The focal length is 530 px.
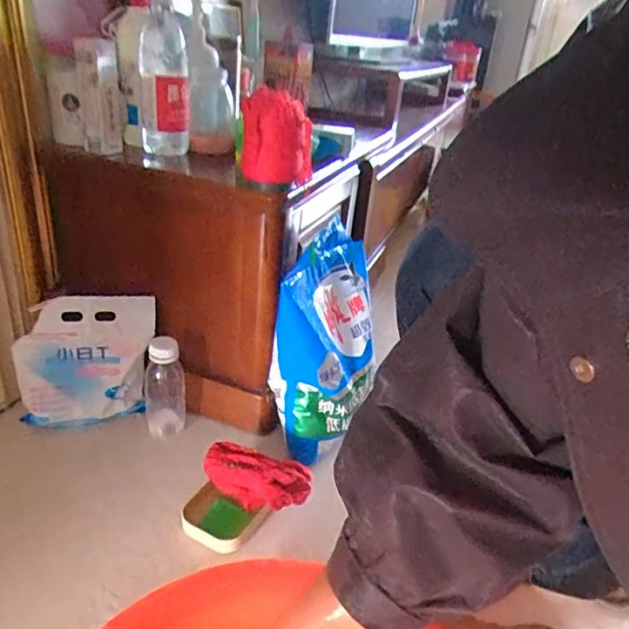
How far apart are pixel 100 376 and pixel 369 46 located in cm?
161.5

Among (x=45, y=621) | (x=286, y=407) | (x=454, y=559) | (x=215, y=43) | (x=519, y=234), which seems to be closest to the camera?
(x=519, y=234)

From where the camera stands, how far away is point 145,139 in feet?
2.489

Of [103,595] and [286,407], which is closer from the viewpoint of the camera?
[103,595]

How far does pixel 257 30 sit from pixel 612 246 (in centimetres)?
109.7

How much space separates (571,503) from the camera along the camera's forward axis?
1.116ft

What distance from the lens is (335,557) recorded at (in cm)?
40.1

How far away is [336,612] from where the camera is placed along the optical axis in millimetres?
390

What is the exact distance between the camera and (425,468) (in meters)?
0.353

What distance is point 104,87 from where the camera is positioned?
27.20 inches

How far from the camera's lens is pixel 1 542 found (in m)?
0.631

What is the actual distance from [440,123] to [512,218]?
1.698 meters

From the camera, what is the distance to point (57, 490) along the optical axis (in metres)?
0.703

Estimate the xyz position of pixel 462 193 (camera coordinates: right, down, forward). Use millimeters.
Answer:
(65, -53, 232)

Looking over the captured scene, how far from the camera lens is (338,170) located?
2.824 feet

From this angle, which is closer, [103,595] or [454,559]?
[454,559]

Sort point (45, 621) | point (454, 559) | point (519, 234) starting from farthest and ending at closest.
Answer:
point (45, 621)
point (454, 559)
point (519, 234)

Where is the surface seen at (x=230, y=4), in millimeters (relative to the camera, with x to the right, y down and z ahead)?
(-173, -639, 1088)

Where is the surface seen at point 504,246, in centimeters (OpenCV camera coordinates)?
(8.5, -3.0, 23.6)

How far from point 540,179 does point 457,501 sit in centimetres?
21.6

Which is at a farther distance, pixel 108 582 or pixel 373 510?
pixel 108 582

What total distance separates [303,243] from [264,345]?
0.612 ft

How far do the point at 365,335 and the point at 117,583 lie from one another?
452mm
